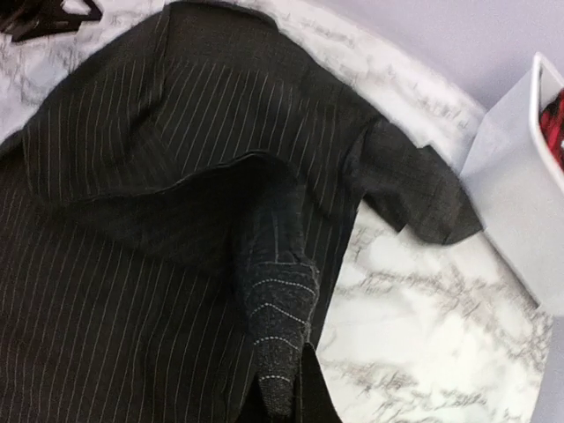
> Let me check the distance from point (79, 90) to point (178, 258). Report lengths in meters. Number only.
0.223
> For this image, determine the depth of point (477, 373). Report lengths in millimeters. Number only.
296
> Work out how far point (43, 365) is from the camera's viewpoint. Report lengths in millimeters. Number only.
202
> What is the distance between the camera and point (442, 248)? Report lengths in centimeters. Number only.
34.0
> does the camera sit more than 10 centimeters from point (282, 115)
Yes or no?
Yes
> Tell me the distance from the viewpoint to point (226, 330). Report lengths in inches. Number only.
10.1
